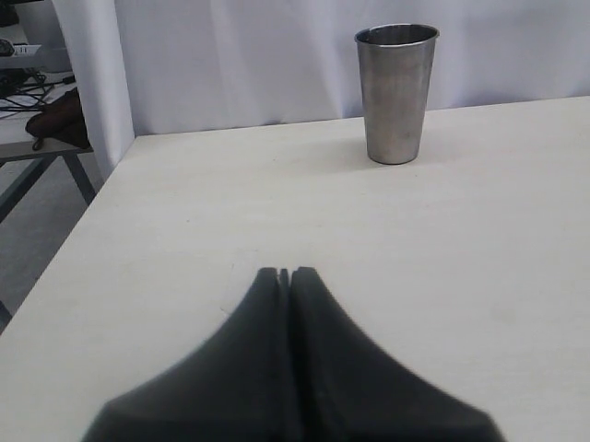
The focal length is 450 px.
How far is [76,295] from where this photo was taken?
16.31 inches

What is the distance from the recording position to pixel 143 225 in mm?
499

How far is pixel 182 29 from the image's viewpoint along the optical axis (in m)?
0.611

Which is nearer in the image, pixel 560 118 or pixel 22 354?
pixel 22 354

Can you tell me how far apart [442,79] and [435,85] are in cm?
1.1

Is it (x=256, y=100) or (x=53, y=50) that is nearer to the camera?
(x=256, y=100)

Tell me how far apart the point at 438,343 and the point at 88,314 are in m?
0.286

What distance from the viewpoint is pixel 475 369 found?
307 millimetres

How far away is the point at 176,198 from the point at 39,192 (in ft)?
5.766

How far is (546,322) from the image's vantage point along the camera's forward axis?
1.095ft

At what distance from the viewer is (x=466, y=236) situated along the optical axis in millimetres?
426

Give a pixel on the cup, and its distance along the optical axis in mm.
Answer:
(395, 92), 490 mm

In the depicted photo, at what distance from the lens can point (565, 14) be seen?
0.608m

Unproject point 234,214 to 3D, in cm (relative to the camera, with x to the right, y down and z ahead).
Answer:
(-6.4, 1.5, 49.8)

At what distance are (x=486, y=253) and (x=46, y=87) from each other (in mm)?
877

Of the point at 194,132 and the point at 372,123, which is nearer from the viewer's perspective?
the point at 372,123

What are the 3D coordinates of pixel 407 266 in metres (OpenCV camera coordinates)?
(0.101, 0.058, 0.399)

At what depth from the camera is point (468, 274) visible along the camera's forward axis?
0.383 metres
